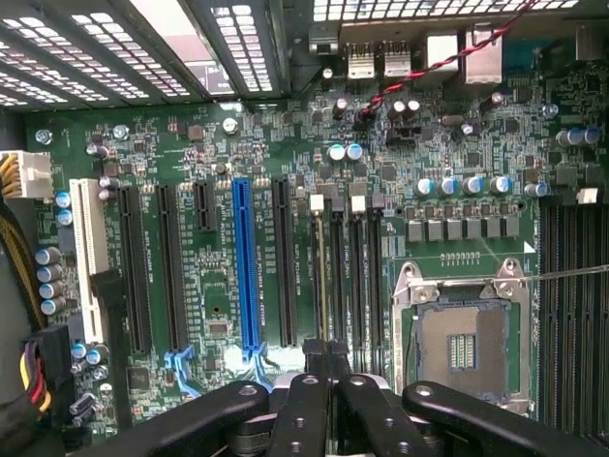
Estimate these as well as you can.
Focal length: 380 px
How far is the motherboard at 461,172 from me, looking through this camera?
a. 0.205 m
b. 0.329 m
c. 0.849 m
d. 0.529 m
a
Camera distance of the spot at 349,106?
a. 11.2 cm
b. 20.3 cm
b
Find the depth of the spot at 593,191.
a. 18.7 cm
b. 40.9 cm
a
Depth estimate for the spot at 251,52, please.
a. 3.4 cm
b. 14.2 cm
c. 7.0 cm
b
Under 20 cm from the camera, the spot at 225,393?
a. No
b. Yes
b
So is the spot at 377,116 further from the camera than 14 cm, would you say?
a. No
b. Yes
b
